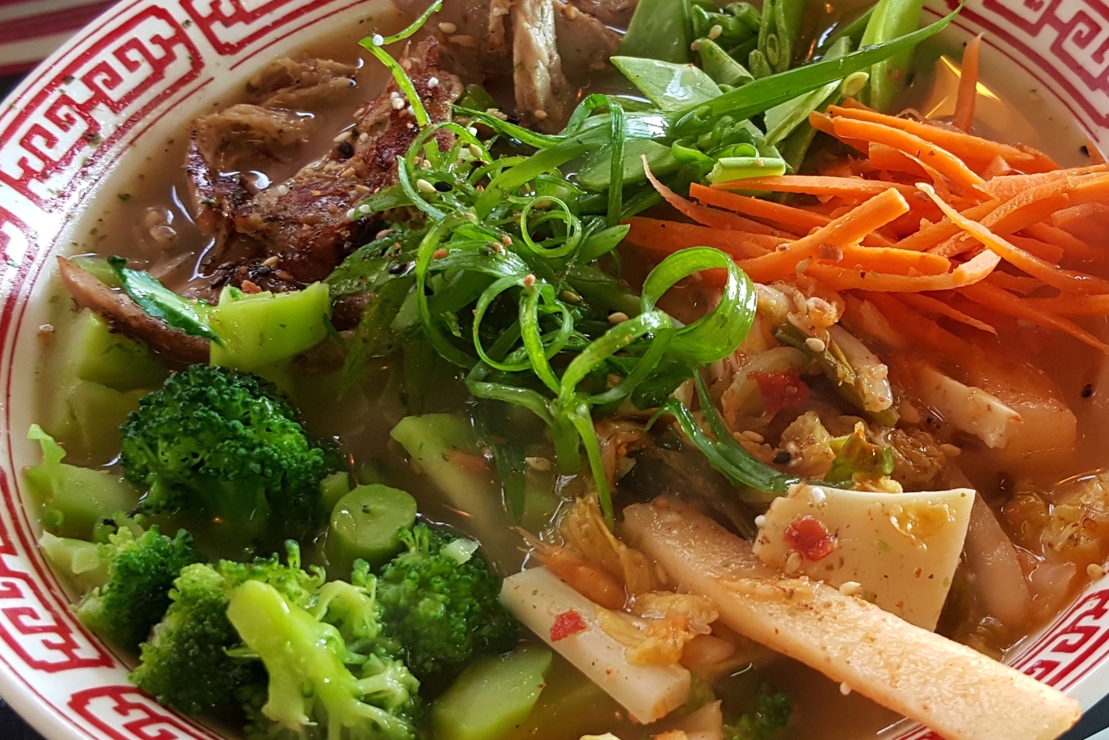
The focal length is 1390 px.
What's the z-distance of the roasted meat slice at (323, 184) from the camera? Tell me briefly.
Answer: Looking through the camera, the roasted meat slice at (323, 184) is about 0.251 m away.
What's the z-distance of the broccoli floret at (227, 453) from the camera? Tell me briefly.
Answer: Looking through the camera, the broccoli floret at (227, 453) is about 0.198 m away.
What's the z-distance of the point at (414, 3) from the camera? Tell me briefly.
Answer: Looking through the camera, the point at (414, 3) is about 0.276 m away.
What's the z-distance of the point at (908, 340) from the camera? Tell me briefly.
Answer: Looking through the camera, the point at (908, 340) is about 0.225 m away.
